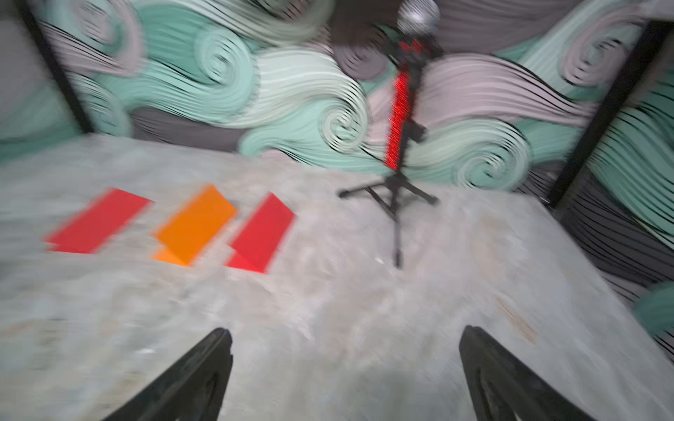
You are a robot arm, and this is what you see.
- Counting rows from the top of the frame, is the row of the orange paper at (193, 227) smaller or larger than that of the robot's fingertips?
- smaller
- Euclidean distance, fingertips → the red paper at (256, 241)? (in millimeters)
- 289 mm
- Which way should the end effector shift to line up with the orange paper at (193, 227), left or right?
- left
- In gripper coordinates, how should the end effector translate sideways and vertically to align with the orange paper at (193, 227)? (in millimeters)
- left: 227 mm / down: 94 mm
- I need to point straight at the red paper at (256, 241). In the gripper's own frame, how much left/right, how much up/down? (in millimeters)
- left: 132 mm / down: 112 mm
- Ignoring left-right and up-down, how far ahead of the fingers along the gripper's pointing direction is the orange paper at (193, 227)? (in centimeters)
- 23.9 cm
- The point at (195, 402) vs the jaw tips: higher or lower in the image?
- lower
